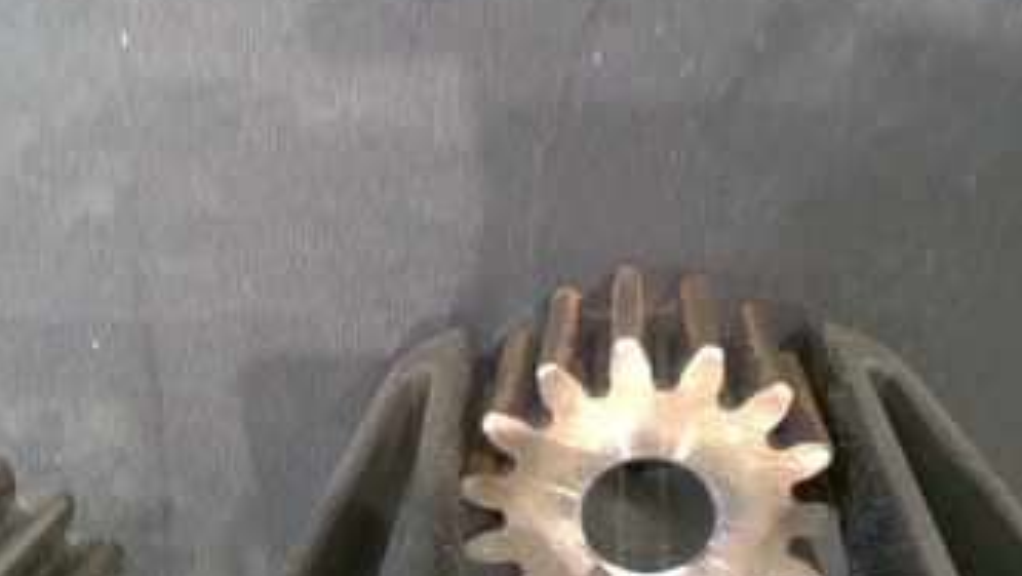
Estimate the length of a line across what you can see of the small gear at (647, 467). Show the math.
True size ≈ 3.9 cm
Edge pixels: (484, 421), (831, 520)
Size in the image = sqrt((831 - 484)^2 + (520 - 421)^2) = 361 px
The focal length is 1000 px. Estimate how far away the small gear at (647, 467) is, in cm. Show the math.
Depth = focal length * true size / size in the image = 1000 * 3.9 / 361 = 10.8 cm
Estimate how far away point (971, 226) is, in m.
0.116
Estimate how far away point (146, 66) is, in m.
0.116
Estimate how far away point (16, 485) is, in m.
0.144
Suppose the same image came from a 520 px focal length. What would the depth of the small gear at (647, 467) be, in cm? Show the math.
Depth = focal length * true size / size in the image = 520 * 3.9 / 361 = 5.6 cm
